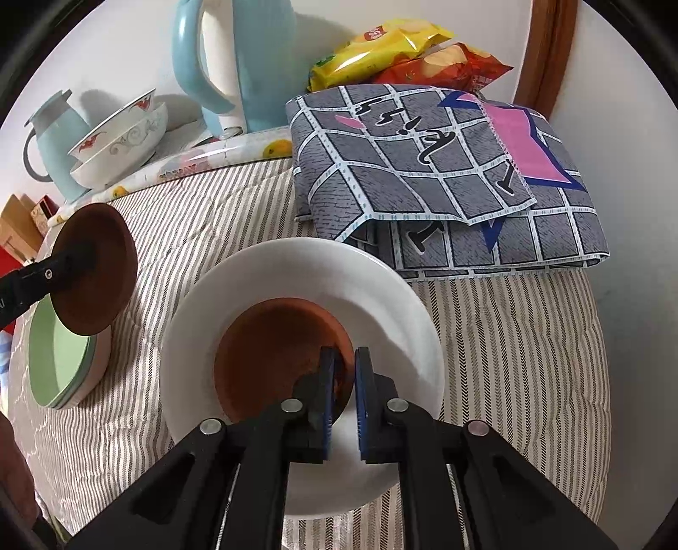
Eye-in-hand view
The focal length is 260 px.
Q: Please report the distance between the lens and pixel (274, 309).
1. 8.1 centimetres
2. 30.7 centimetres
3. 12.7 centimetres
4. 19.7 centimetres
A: 3. 12.7 centimetres
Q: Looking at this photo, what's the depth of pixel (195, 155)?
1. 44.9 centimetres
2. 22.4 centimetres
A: 2. 22.4 centimetres
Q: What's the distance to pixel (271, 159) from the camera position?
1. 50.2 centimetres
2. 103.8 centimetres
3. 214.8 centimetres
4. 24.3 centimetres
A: 4. 24.3 centimetres
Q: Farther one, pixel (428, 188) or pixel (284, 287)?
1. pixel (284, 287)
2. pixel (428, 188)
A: 2. pixel (428, 188)
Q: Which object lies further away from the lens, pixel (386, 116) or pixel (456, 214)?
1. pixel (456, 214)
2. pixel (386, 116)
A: 2. pixel (386, 116)
